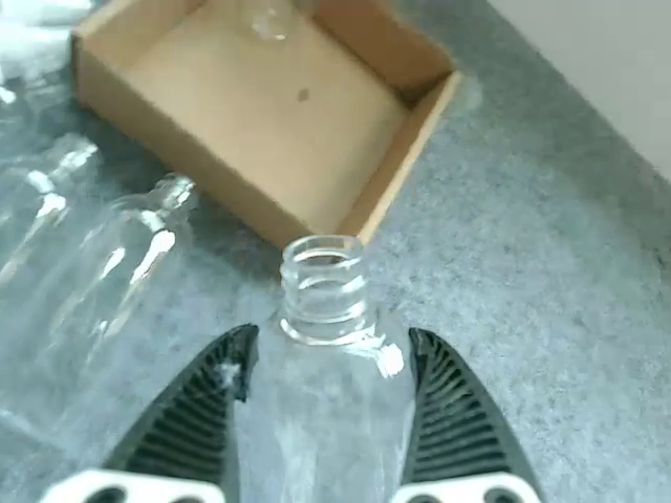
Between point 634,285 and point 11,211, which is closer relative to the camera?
point 11,211

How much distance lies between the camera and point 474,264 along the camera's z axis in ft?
1.01

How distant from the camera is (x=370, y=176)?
291mm

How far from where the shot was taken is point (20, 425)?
0.582 ft

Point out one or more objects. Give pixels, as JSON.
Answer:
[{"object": "clear open bottle", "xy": [322, 278]}]

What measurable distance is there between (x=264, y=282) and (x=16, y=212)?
0.11 metres

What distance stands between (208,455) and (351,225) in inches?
6.81

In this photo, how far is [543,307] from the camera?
326mm

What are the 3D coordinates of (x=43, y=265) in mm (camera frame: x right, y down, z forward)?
(-127, 6, 198)

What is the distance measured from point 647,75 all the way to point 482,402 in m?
0.42

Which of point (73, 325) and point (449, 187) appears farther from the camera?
point (449, 187)

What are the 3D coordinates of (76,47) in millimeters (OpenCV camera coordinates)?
(-112, -85, 195)

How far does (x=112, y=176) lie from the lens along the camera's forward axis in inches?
8.75

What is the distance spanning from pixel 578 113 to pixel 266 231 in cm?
32.7

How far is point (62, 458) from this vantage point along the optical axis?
180 mm

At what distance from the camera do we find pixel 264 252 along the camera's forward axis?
0.804 feet

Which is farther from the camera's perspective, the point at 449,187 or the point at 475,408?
the point at 449,187

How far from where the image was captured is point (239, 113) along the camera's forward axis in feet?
0.86
